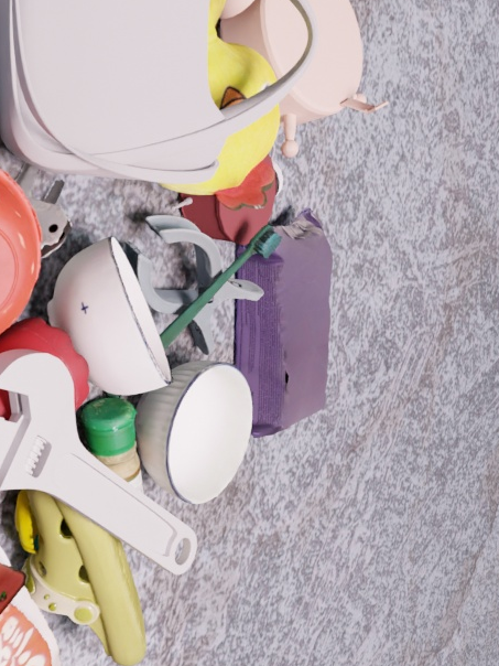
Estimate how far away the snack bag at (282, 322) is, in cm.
94.3
